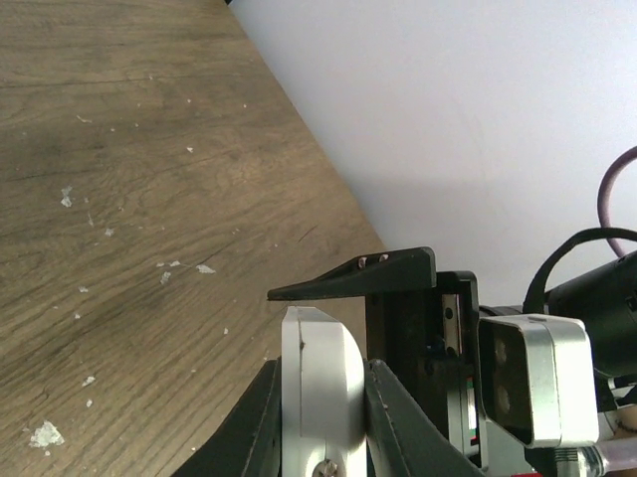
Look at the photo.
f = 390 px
The distance between the lens and the spot at pixel (456,172) is 73.2 centimeters.
The distance between the lens and the spot at pixel (126,209) is 39.1 centimeters.
The distance between the lens and the spot at pixel (263,241) is 52.3 centimeters.
The distance between the lens and the spot at pixel (131,241) is 37.9 centimeters.
The distance between the lens and the spot at pixel (3,152) is 32.6 centimeters.
The distance between the lens and the spot at pixel (298,275) is 54.8 centimeters.
